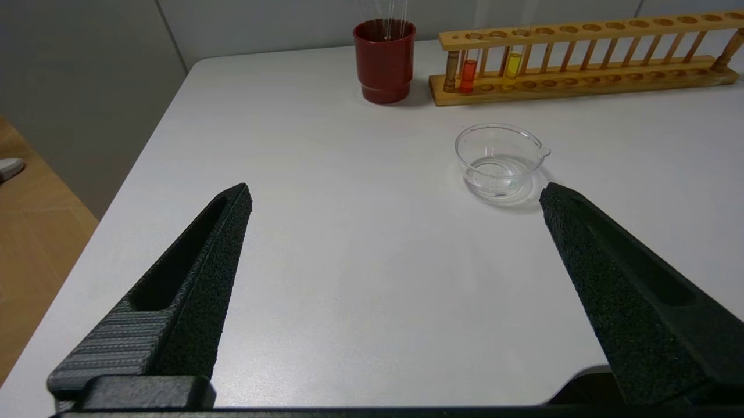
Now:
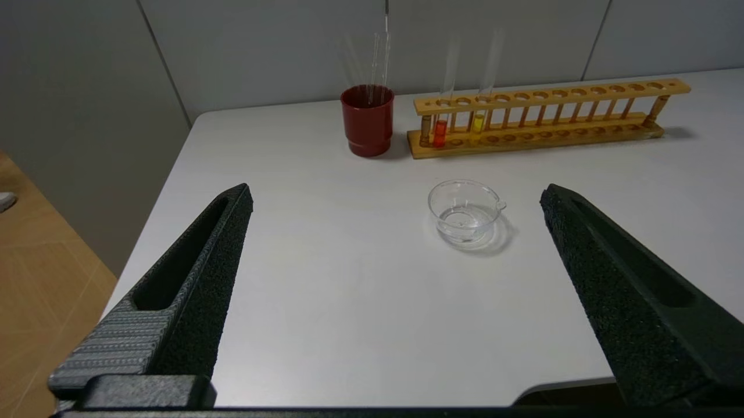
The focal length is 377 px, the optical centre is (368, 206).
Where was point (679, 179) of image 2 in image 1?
out of view
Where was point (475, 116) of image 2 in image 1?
[511, 55]
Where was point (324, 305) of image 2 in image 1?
[330, 264]
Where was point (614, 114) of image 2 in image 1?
[675, 56]
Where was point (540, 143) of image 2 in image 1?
[585, 88]
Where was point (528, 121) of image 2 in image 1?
[571, 64]
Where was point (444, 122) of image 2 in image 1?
[473, 62]
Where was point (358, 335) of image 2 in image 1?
[369, 300]
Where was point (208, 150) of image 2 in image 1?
[204, 96]
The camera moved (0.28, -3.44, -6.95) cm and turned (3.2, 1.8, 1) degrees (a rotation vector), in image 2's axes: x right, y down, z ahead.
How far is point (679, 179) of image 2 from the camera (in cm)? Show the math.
In image 1: out of view, so can't triangulate
Depth by eye ~ 51.6 cm
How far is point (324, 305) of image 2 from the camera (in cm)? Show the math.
In image 1: (330, 264)
Lens distortion: small
With the camera's turn undone = (330, 264) rotated by (-3.2, -1.8, -1) degrees = (319, 287)
Disparity in y = 287 - 305 = -18 px
Pixels from centre = 287 - 206 = 81 px
Depth = (focal length * move down - pixels from centre * move ahead) / disparity = (377 * (-3.44) - 81 * (-6.95)) / (-18) = (-1296.88 - (-562.95)) / (-18) = -733.93 / (-18) = 40.8 cm
